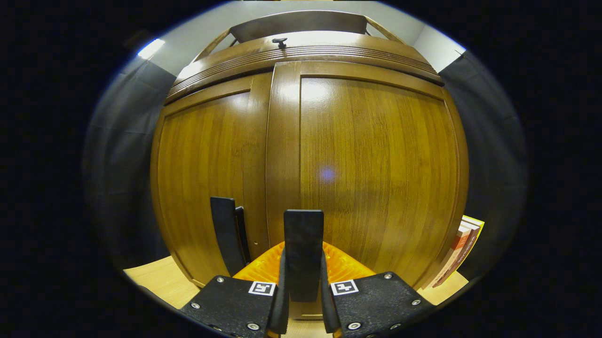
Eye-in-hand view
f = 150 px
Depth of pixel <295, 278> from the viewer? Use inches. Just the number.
3.9
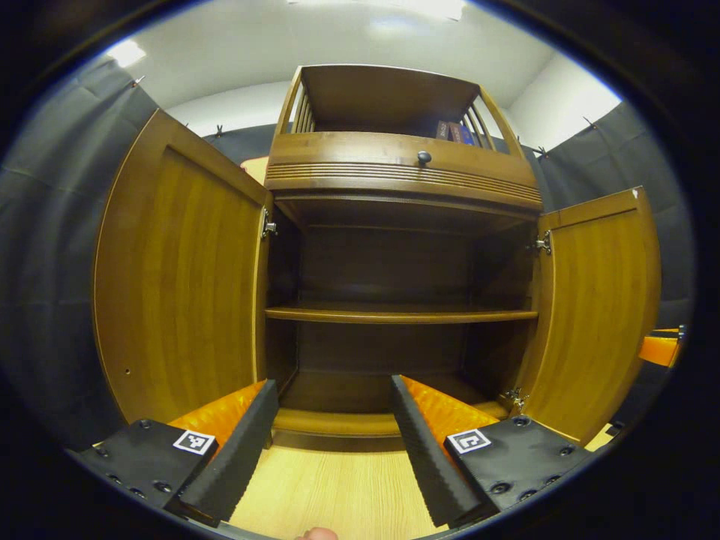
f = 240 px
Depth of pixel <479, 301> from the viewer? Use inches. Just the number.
26.5
